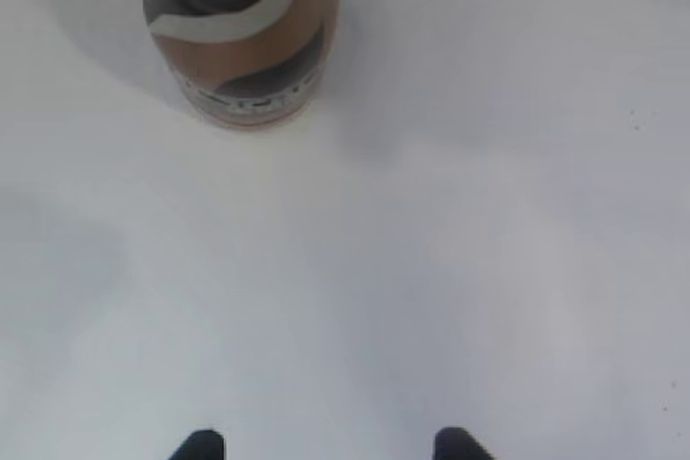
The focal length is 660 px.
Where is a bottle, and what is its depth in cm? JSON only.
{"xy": [244, 60], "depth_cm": 18.6}
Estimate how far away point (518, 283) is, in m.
0.288
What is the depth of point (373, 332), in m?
0.286
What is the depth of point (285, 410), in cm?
28.6
